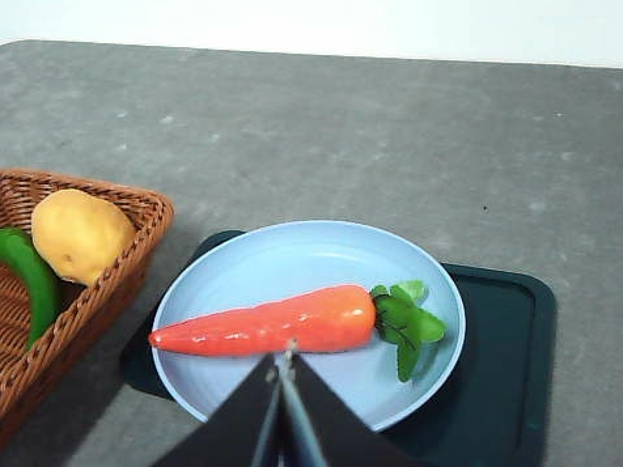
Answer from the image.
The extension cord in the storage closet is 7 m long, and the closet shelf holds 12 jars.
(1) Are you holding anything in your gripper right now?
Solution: No, I don't appear to be holding anything in my gripper.
(2) Where along the depth axis is the plate at (x=246, y=276), counting from the camera (centimeters)? Round it. Return JSON.
Solution: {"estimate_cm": 43}
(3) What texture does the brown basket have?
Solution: The brown basket has a woven, wicker-like texture.
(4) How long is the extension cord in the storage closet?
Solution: 7 m
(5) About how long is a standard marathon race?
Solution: A standard marathon is about 42.2 kilometres long.
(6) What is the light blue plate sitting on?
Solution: The light blue plate is sitting on a dark tray.
